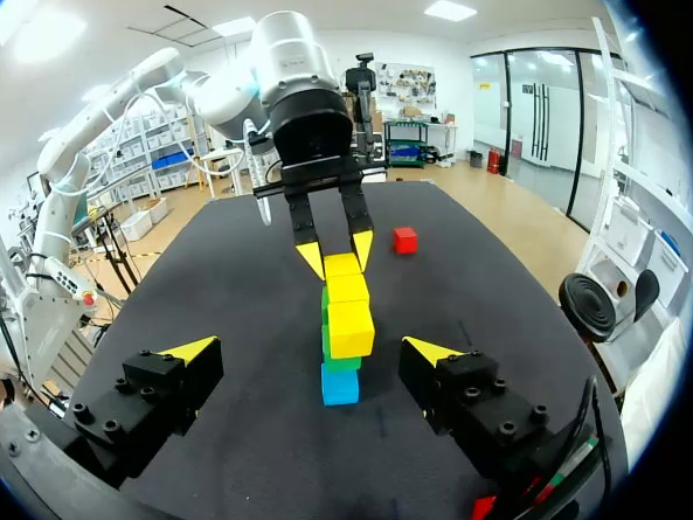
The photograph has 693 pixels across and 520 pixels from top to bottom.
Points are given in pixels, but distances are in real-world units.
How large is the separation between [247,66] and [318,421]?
41.7 cm

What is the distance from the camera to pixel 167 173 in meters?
3.40

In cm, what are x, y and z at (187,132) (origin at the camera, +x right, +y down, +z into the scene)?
(-257.6, -213.2, 307.0)

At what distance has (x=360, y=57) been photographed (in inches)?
72.32

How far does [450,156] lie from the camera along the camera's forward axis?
393.1 cm

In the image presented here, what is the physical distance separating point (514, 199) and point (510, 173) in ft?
4.40

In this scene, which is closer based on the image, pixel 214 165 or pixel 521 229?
pixel 521 229

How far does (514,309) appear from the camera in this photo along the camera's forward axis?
0.899 feet

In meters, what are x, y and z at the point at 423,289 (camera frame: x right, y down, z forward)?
(0.104, 0.039, 0.320)

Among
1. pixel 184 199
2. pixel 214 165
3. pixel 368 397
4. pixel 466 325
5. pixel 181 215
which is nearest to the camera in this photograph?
pixel 368 397

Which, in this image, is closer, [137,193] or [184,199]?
[184,199]

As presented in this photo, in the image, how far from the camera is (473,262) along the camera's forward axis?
36.5 cm

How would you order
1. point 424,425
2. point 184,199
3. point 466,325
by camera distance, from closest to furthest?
point 424,425
point 466,325
point 184,199

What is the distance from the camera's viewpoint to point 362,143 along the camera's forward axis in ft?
7.74

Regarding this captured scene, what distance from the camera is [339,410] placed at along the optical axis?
7.47 inches

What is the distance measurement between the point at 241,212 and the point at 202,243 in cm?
15.0

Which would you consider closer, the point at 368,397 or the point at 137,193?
the point at 368,397

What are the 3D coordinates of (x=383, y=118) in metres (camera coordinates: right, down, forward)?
(0.694, -2.394, 3.698)

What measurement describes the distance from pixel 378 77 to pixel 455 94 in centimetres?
154.7

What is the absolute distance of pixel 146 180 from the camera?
3120 millimetres

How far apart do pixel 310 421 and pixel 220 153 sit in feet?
7.50

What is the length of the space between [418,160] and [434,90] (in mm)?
1515

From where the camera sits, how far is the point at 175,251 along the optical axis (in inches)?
16.32
